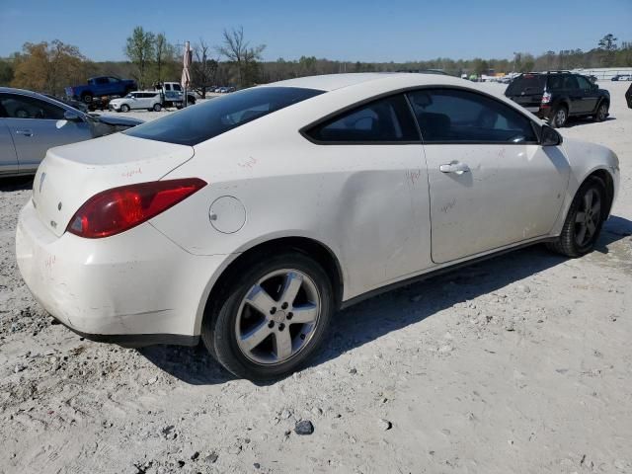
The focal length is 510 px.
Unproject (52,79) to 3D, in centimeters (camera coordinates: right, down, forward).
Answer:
(-3581, -2143, 6975)

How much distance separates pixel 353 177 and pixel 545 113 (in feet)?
50.8

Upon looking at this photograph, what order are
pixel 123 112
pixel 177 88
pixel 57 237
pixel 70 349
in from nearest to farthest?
1. pixel 57 237
2. pixel 70 349
3. pixel 123 112
4. pixel 177 88

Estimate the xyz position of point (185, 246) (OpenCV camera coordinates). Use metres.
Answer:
(-0.58, 0.04, 2.27)

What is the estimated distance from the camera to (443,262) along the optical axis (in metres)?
3.34

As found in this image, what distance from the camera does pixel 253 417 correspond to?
2447mm

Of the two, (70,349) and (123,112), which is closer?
(70,349)

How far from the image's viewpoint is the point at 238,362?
255 cm

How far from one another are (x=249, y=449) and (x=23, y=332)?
1832mm

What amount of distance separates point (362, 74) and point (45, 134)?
5.93 m

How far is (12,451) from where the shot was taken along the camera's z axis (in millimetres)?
2191

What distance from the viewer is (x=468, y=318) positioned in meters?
3.41

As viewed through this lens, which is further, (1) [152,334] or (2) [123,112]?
(2) [123,112]

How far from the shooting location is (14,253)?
4.63 meters

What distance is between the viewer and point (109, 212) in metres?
2.18

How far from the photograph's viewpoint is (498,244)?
369cm

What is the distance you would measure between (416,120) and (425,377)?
1.52 metres

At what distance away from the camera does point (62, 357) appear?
9.55 feet

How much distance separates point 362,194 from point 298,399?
1.13 meters

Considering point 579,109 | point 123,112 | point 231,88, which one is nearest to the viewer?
point 579,109

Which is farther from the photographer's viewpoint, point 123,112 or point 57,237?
point 123,112

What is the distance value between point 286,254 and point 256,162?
474 millimetres

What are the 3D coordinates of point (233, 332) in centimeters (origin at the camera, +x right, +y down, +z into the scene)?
(-40, 46, 248)
